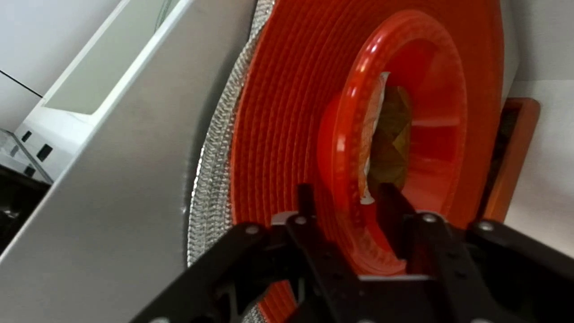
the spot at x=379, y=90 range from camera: 0.204 m
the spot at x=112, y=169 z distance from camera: 0.140 m
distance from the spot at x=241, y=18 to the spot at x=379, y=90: 0.092 m
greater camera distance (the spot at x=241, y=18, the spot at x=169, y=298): the spot at x=241, y=18
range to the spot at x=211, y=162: 0.163 m
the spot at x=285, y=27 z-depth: 0.171 m
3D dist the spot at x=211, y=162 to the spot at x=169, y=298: 0.085 m
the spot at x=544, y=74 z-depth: 0.544 m
